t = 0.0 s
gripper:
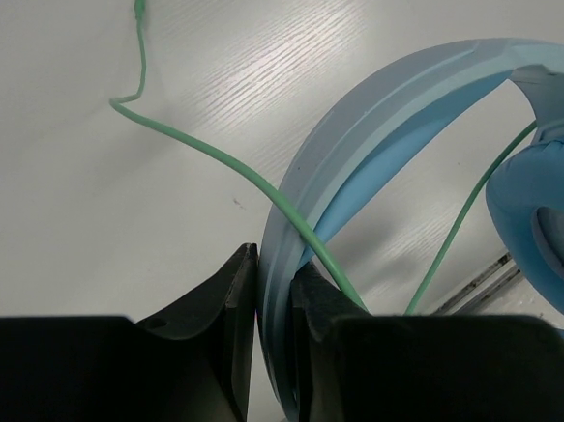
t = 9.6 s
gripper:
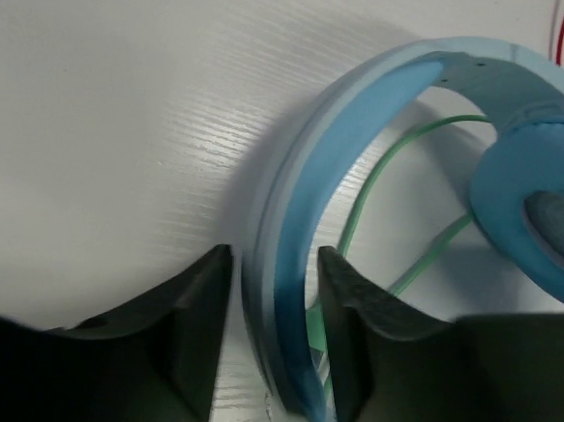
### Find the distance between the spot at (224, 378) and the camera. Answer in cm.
16.1 cm.

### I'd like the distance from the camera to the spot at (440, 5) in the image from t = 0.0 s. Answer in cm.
35.7 cm.

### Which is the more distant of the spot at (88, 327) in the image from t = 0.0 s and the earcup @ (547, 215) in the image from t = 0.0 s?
The earcup @ (547, 215) in the image from t = 0.0 s.

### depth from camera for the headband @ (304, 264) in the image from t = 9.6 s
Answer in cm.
13.9 cm.

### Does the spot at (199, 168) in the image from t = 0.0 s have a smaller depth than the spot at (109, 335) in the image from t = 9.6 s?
No.

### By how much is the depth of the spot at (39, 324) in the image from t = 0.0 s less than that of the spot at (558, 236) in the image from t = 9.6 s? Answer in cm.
13.8 cm.

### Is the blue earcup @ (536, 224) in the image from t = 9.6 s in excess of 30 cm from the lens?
No.

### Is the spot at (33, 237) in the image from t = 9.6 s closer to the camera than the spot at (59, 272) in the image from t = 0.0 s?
Yes.

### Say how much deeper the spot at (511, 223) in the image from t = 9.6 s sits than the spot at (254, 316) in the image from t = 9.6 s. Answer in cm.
5.1 cm.

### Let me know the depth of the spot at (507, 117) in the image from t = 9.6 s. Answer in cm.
16.9 cm.

